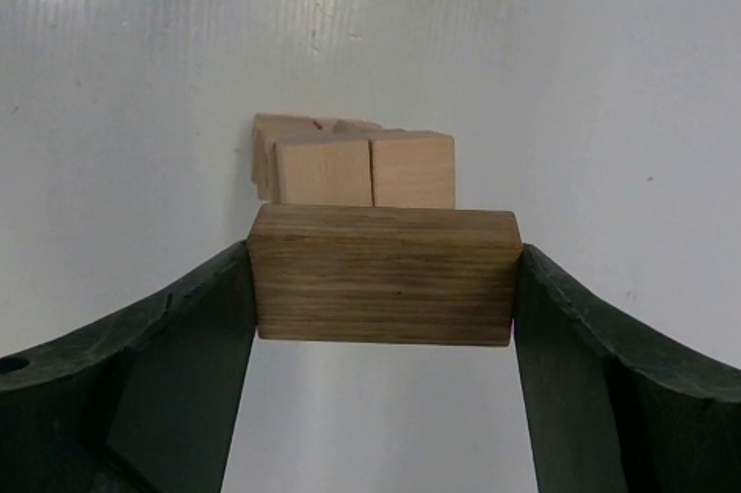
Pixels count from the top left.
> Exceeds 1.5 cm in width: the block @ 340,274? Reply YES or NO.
YES.
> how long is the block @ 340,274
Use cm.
5.7 cm.
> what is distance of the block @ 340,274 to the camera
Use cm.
13.4 cm.
